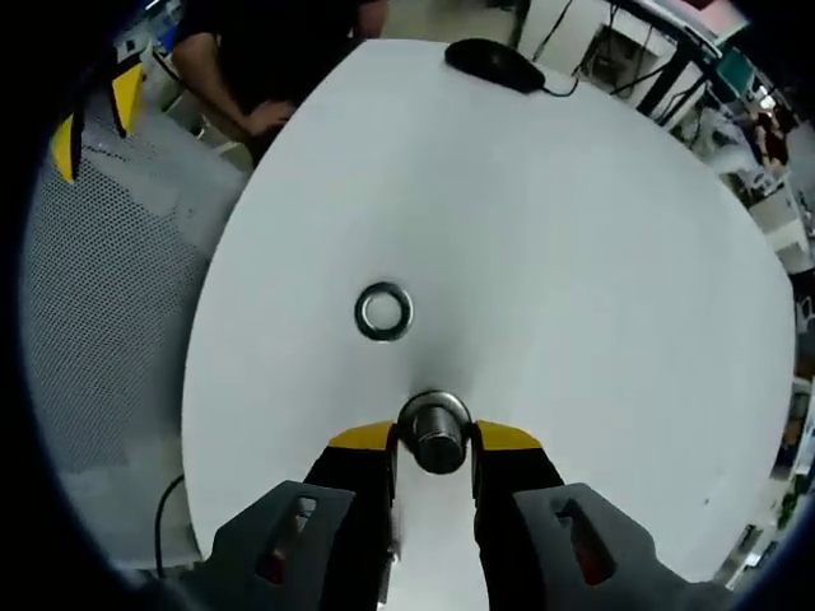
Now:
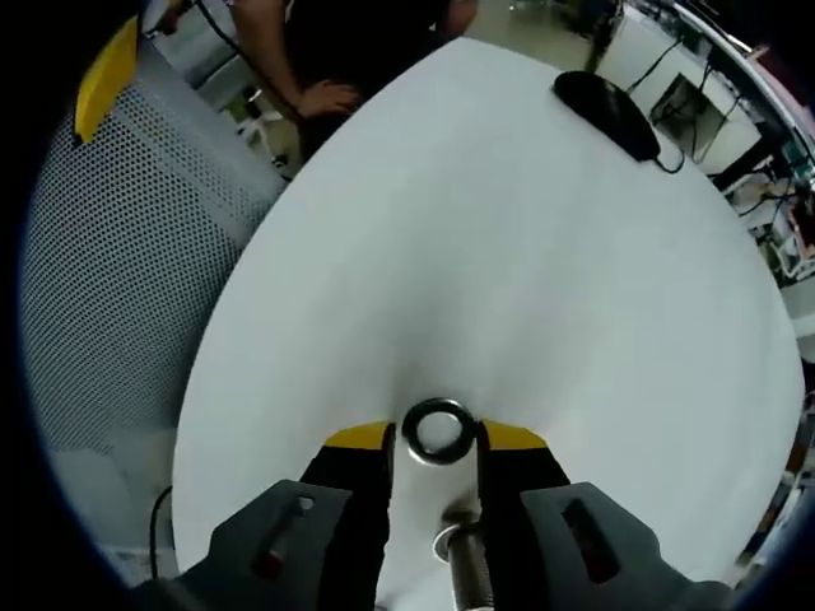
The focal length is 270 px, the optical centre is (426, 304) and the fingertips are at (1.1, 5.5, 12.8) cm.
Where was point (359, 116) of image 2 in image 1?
[288, 131]
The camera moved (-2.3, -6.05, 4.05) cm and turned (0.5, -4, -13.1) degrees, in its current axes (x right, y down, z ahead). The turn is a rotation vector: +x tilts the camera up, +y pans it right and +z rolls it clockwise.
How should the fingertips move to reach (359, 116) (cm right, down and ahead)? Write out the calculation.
Same point in image 1: (288, 131)
Lens distortion: too large to triangulate
Estimated depth ≈ 16.2 cm
Right of the camera ≈ -5.0 cm
Down from the camera ≈ -14.1 cm
Offset = (right, down, depth) - fingertips = (-5.0, -14.1, 16.2) - (1.1, 5.5, 12.8) = (-6.1, -19.6, 3.4) cm
Between the fingers? no
